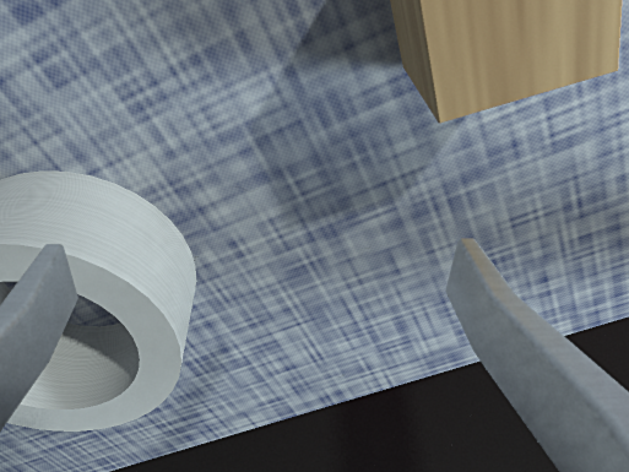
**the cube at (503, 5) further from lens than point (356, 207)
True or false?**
False.

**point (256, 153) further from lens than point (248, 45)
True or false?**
True.

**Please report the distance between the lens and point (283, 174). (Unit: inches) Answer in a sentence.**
The estimated depth of point (283, 174) from the camera is 8.2 inches.

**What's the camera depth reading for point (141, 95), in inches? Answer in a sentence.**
Looking through the camera, point (141, 95) is about 7.2 inches away.

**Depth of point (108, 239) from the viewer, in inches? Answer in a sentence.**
Point (108, 239) lies at roughly 7.1 inches from the camera.

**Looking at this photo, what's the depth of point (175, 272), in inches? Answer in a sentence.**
In this image, the depth of point (175, 272) is roughly 8.1 inches.

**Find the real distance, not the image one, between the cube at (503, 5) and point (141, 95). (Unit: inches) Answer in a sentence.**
The distance from the cube at (503, 5) to point (141, 95) is 5.0 inches.

